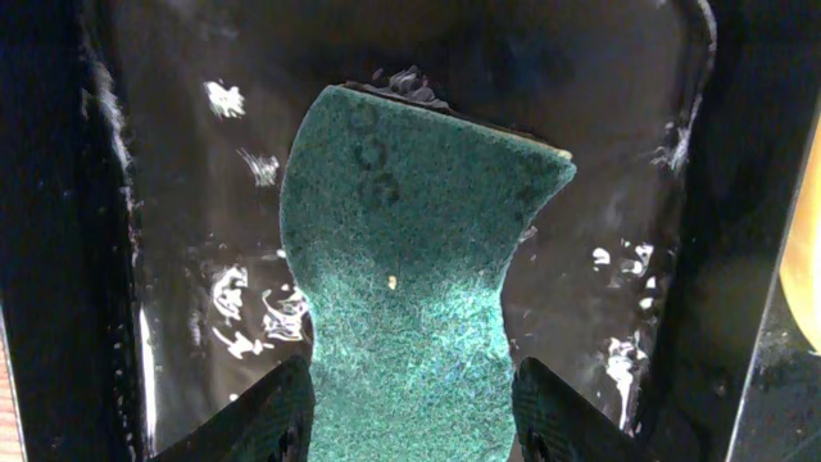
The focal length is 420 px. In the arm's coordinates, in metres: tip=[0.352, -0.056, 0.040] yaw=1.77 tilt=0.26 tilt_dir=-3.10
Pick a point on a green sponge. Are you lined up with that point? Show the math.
Green sponge: pixel (417, 188)
Spot straight below the gripper: (407, 350)
Gap right in the image ≈ 0.002 m
Gap up in the image ≈ 0.042 m
Image right, in the arm's axes = (cos(yaw), sin(yaw)) = (cos(1.77), sin(1.77)) = (-0.198, 0.980)
Image up, in the arm's axes = (-sin(yaw), cos(yaw)) = (-0.980, -0.198)
Move = gap right * image right + gap up * image up = 0.002 * (-0.198, 0.980) + 0.042 * (-0.980, -0.198) = (-0.042, -0.006) m
Target = tip + move = (0.352, -0.056) + (-0.042, -0.006) = (0.310, -0.062) m
Length of the move = sqrt((-0.042)^2 + (-0.006)^2) = 0.042 m
Lined up (within 0.02 m)? 0.042 >= 0.02, so no
